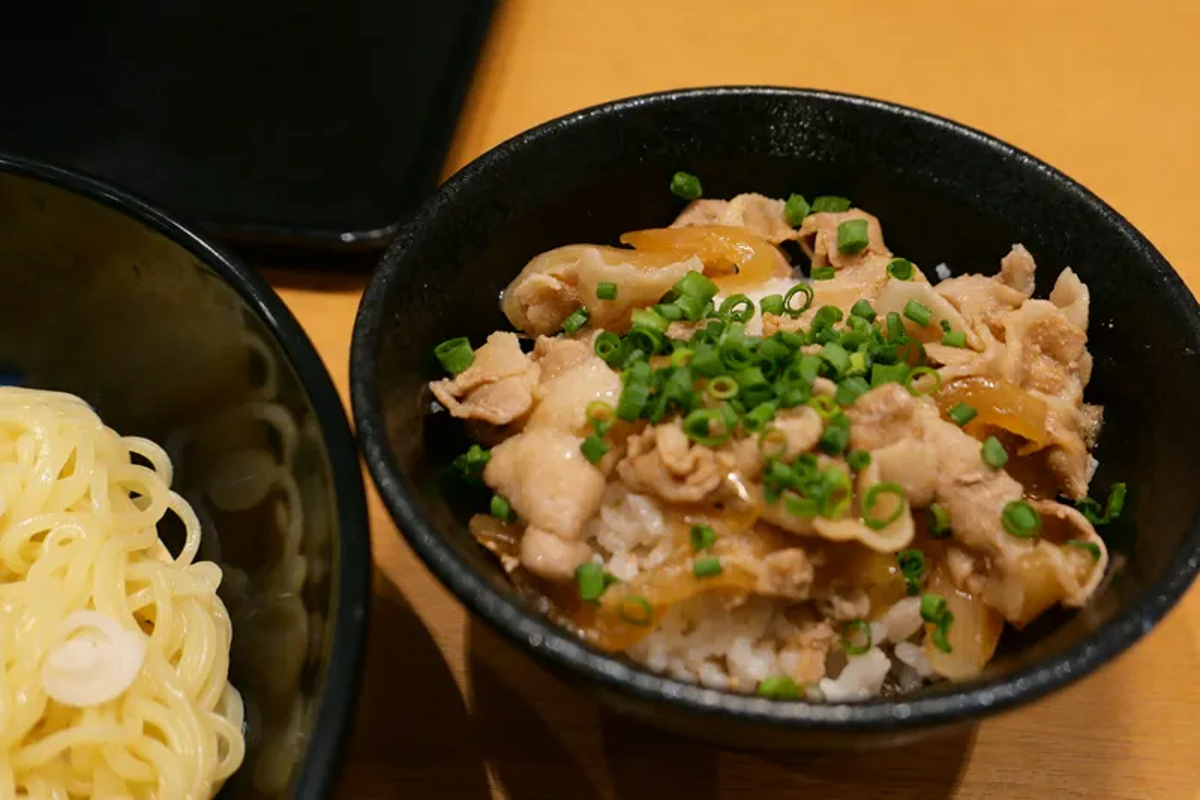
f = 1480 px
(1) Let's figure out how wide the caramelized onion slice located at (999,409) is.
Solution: Approx. 0.4 inches
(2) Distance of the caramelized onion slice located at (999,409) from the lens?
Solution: Approx. 10.0 inches
